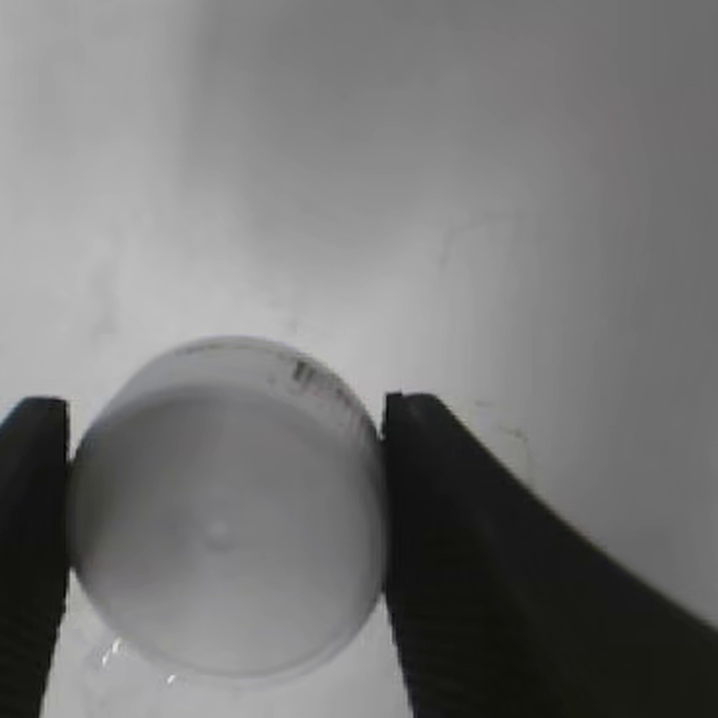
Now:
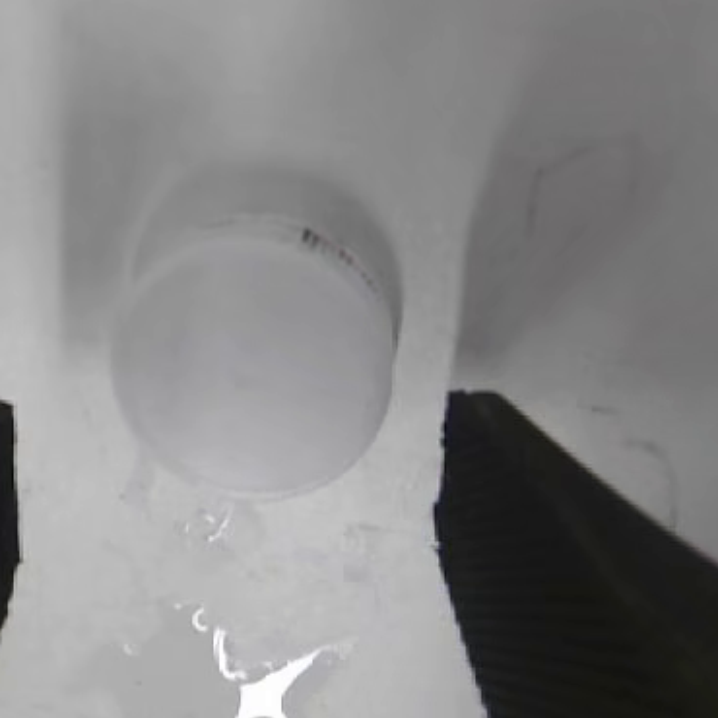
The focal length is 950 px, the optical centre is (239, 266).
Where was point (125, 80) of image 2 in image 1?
[138, 155]
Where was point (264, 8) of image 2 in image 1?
[246, 114]
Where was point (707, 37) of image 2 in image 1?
[551, 163]
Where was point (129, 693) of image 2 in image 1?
[100, 621]
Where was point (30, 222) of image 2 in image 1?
[55, 253]
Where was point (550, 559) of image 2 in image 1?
on the gripper
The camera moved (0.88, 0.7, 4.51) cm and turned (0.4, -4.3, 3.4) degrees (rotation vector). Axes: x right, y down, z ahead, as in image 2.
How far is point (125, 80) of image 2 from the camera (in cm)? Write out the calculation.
Same point in image 1: (138, 155)
Lens distortion: small
Corrected for the turn = (138, 155) rotated by (-0.4, 4.3, -3.4) degrees = (204, 166)
Parallax in y = 166 - 80 = 86 px
Pixels from centre = 166 - 266 = -100 px
Depth = (focal length * move down - pixels from centre * move ahead) / parallax = (950 * 0.7 - (-100) * 4.51) / 86 = (665 - (-451)) / 86 = 1116 / 86 = 13.0 cm
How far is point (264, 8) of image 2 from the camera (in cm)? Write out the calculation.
Same point in image 1: (246, 114)
Lens distortion: small
Corrected for the turn = (246, 114) rotated by (-0.4, 4.3, -3.4) degrees = (309, 118)
Parallax in y = 118 - 8 = 110 px
Pixels from centre = 118 - 266 = -148 px
Depth = (focal length * move down - pixels from centre * move ahead) / parallax = (950 * 0.7 - (-148) * 4.51) / 110 = (665 - (-667.48)) / 110 = 1332.48 / 110 = 12.1 cm
